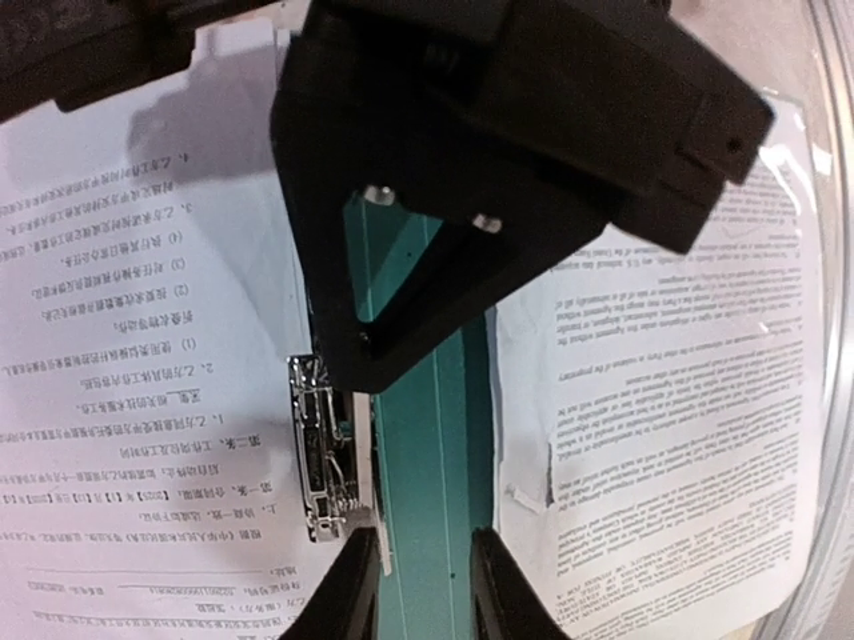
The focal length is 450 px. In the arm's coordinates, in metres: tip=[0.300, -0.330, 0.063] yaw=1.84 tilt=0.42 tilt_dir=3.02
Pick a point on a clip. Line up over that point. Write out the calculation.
Clip: pixel (320, 454)
Spot straight below the gripper: (392, 458)
Offset right in the picture ≈ -0.025 m
Offset up in the picture ≈ 0.003 m
Picture right, in the arm's axes = (cos(yaw), sin(yaw)) = (cos(1.84), sin(1.84)) = (-0.266, 0.964)
Picture up, in the arm's axes = (-sin(yaw), cos(yaw)) = (-0.964, -0.266)
Move = offset right × picture right + offset up × picture up = -0.025 × (-0.266, 0.964) + 0.003 × (-0.964, -0.266) = (0.004, -0.025) m
New position = tip + move = (0.300, -0.330) + (0.004, -0.025) = (0.304, -0.355) m
Length of the move = √(0.004² + (-0.025)²) = 0.025 m
Lined up before moving (within 0.02 m)? 0.025 ≥ 0.02, so no
